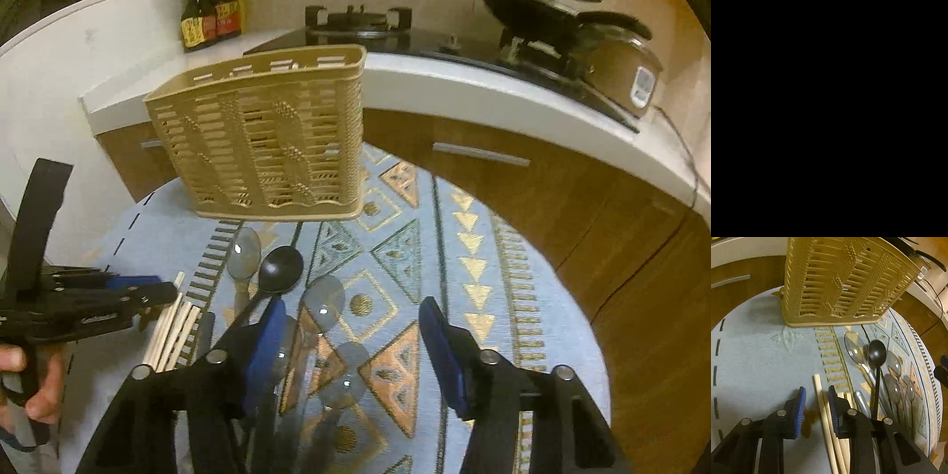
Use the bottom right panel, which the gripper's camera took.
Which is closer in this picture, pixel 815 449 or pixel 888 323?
pixel 815 449

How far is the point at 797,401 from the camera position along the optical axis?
91mm

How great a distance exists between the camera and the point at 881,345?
0.176 metres

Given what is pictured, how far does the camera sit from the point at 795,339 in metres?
0.151

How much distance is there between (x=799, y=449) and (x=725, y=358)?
0.464 feet

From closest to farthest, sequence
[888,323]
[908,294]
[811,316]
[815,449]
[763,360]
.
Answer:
[815,449]
[763,360]
[811,316]
[888,323]
[908,294]

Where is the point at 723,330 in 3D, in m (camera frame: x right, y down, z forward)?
(-0.152, -0.039, 0.121)

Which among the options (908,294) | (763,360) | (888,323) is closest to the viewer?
(763,360)

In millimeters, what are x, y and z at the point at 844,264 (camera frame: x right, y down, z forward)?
(17, -87, 90)

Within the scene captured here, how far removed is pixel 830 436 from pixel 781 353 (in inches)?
4.46

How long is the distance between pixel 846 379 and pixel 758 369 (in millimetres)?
109

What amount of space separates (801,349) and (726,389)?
0.108 m

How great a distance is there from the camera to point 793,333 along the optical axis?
0.154 metres

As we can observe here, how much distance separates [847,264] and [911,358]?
232 mm

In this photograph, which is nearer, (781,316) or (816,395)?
(816,395)

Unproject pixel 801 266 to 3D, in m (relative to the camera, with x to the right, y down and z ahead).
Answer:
(-0.023, -0.080, 0.083)

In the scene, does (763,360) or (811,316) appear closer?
(763,360)

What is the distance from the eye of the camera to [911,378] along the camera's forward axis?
0.196 metres

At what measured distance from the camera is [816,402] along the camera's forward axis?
12.5 centimetres

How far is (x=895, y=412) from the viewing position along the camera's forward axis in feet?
0.496

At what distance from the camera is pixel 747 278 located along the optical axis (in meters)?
0.158

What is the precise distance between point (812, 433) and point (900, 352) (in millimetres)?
212

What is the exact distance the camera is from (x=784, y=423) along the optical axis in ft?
0.209
